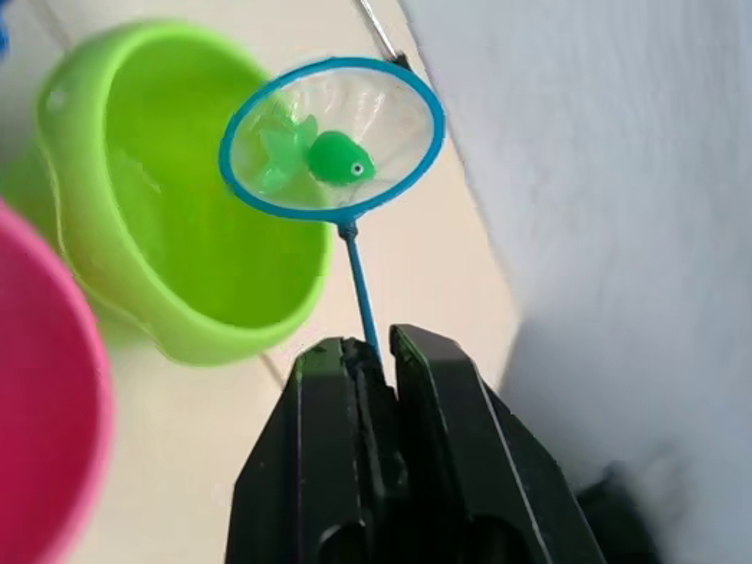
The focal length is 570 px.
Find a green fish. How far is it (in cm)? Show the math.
Pixel: (332, 156)
Endpoints: (267, 155), (363, 148)
Span in pixels = √((363 - 267)² + (155 - 148)²) = 96 px
Real span ≈ 3.3 cm
Depth = focal length · real span / span in pixels = 570 · 3.3 / 96 = 19.6 cm
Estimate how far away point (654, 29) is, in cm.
43.4
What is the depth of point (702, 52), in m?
0.430
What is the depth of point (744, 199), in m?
0.478
